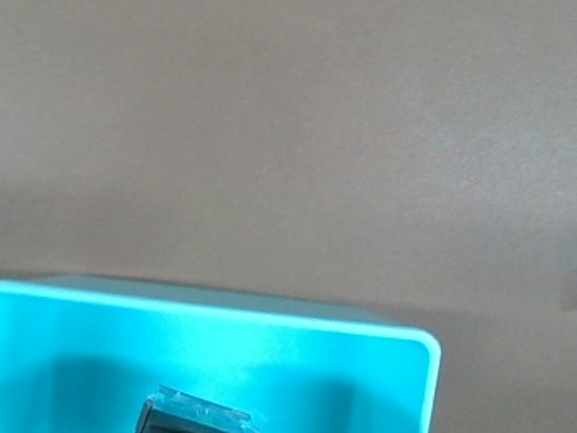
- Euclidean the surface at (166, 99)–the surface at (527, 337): 0.18 m.
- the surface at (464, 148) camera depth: 0.27 m.
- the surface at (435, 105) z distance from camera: 0.26 m.
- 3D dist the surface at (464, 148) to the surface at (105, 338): 0.16 m.
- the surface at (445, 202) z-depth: 0.27 m.
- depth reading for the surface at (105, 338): 0.25 m.
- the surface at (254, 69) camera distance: 0.25 m.
